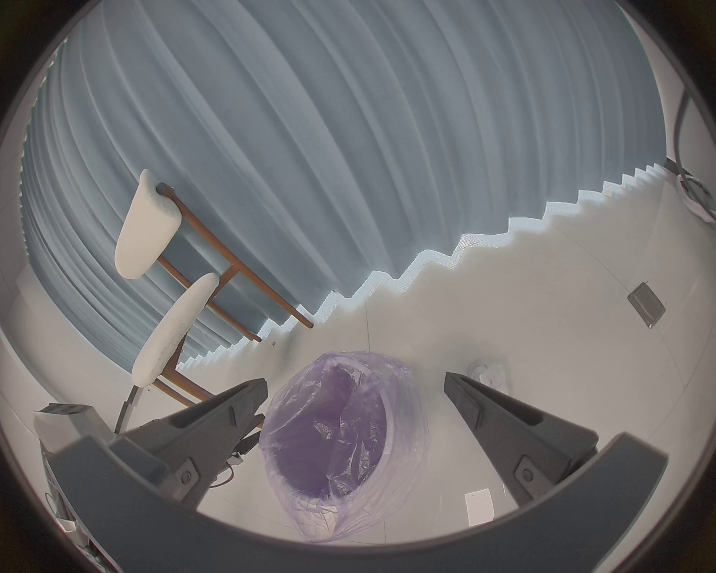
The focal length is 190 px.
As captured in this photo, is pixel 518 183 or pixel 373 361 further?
pixel 518 183

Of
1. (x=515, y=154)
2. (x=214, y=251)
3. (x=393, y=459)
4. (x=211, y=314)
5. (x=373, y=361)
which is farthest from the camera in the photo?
(x=211, y=314)

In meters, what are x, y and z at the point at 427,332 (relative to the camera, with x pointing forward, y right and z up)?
(0.533, 0.202, -0.132)

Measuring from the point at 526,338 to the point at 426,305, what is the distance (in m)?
0.306

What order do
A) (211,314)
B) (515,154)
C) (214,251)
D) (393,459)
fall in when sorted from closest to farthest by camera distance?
1. (393,459)
2. (515,154)
3. (214,251)
4. (211,314)

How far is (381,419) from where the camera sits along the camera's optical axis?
0.219 m

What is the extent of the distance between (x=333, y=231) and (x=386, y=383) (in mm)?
508

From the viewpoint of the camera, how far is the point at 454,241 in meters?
0.640

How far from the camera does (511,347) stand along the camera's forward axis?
381mm

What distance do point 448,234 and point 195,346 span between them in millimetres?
1564

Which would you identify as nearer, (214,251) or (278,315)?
(214,251)

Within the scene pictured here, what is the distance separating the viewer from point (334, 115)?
0.388m

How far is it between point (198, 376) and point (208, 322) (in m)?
0.554

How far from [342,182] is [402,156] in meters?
0.190

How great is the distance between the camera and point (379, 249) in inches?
25.20

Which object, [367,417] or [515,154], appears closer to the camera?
[367,417]

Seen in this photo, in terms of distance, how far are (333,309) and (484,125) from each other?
32.52 inches

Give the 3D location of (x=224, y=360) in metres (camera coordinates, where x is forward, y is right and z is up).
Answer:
(0.980, -0.805, -0.444)

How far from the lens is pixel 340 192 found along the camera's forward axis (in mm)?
541

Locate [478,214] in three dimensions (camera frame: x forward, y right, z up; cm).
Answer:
(59.1, 42.4, 25.4)

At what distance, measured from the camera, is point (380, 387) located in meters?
0.245

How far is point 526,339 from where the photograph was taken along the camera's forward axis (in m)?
0.370

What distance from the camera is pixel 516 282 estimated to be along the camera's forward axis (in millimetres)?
477
